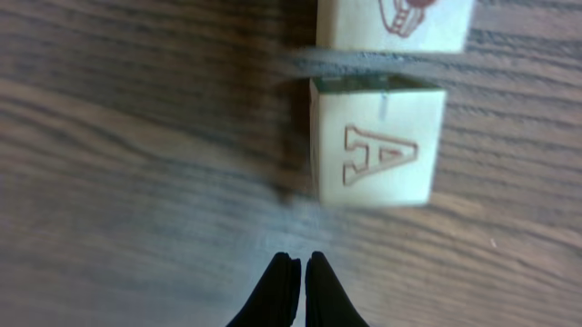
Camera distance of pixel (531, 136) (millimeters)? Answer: I'd estimate 104 millimeters.
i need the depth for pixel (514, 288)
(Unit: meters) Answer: The depth is 0.132 meters.
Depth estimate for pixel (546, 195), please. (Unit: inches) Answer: I'd say 4.4 inches.
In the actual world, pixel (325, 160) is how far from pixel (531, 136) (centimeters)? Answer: approx 8.2 centimeters
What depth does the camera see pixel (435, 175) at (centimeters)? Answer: Approximately 10.9 centimeters.
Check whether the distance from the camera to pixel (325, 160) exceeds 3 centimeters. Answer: Yes.
